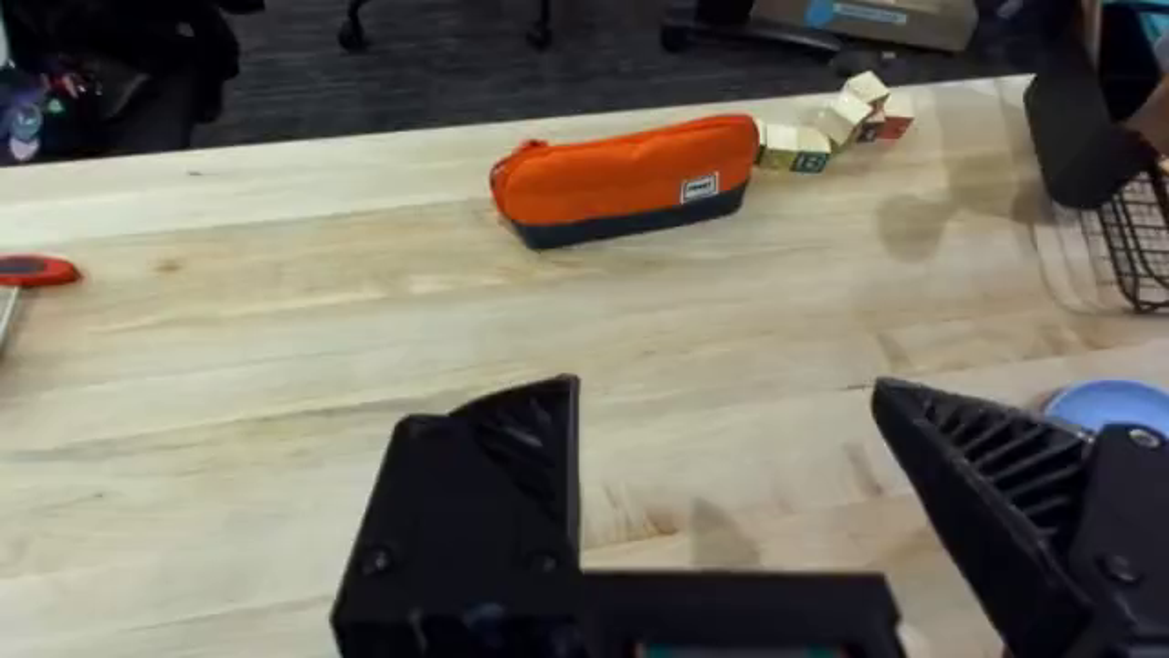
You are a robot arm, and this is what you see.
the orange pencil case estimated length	22.7 centimetres
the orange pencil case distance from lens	55.2 centimetres
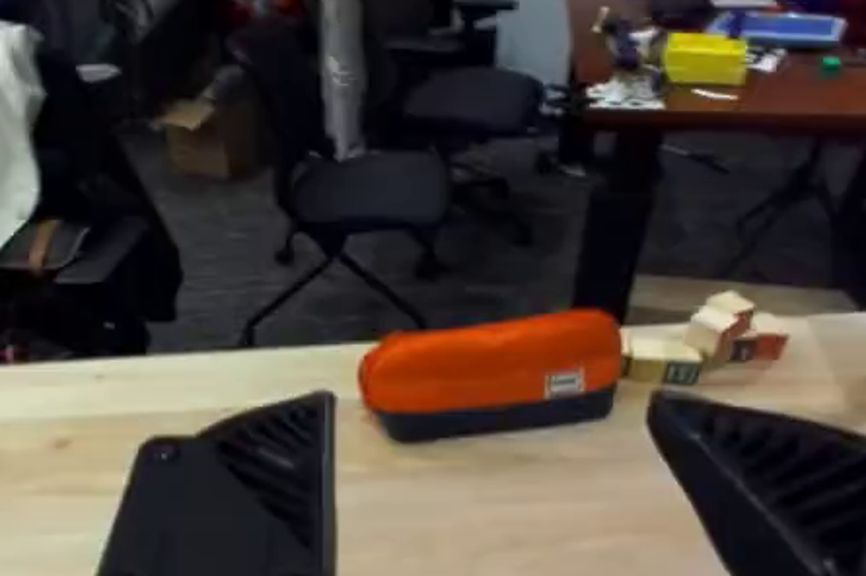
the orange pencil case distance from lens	60.7 centimetres
